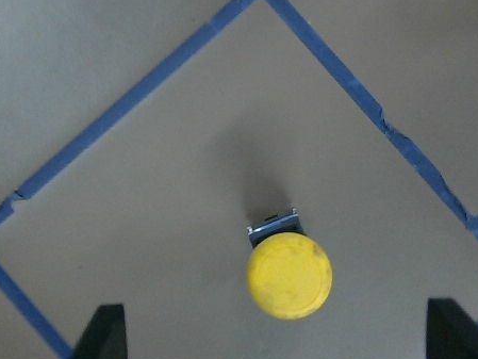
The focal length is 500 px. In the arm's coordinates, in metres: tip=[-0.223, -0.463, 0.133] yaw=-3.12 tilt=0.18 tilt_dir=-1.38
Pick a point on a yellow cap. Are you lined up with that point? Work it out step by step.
Yellow cap: at (290, 266)
Spot straight below the gripper: (267, 270)
Gap right in the picture ≈ 0.010 m
Gap up in the picture ≈ 0.002 m
Picture right, in the arm's axes = (cos(yaw), sin(yaw)) = (cos(-3.12), sin(-3.12)) = (-1.000, -0.022)
Picture up, in the arm's axes = (-sin(yaw), cos(yaw)) = (0.022, -1.000)
Move = gap right × picture right + gap up × picture up = 0.010 × (-1.000, -0.022) + 0.002 × (0.022, -1.000) = (-0.010, -0.002) m
Goal = tip + move = (-0.223, -0.463) + (-0.010, -0.002) = (-0.233, -0.465) m
Distance to move = √((-0.010)² + (-0.002)²) = 0.010 m
Lined up (within 0.02 m)? 0.010 < 0.02, so yes
